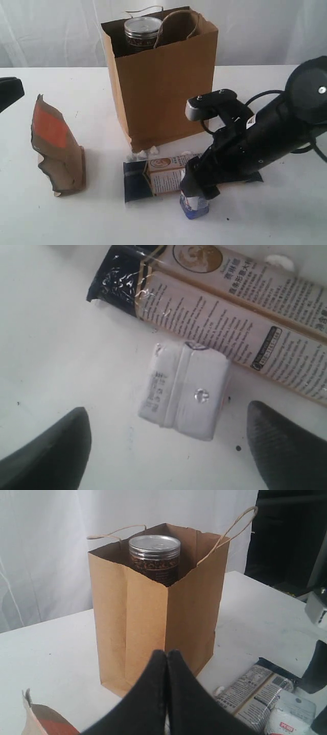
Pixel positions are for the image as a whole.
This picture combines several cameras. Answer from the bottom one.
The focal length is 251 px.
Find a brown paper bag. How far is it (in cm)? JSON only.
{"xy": [153, 612], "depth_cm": 31.3}
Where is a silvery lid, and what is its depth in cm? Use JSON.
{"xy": [154, 557], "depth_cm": 33.5}
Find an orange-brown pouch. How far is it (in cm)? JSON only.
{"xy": [44, 722], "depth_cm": 23.5}
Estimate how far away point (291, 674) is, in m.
0.489
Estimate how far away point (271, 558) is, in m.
2.560
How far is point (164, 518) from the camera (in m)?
0.807
